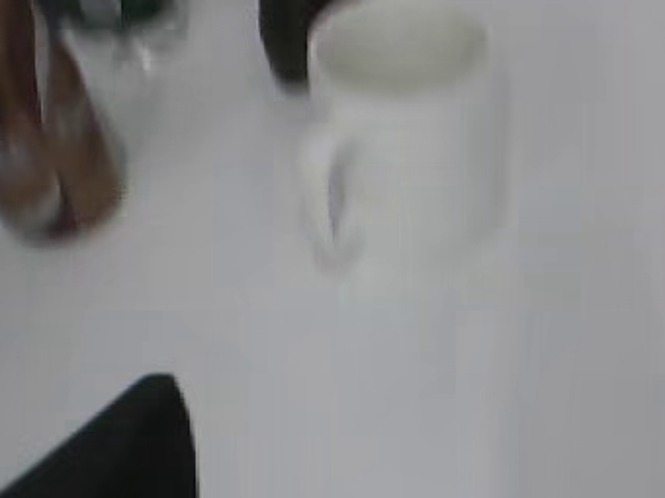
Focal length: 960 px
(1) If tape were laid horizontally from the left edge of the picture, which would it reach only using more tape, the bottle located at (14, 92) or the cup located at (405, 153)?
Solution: The cup.
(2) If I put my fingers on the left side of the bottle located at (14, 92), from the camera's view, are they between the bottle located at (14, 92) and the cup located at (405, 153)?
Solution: No.
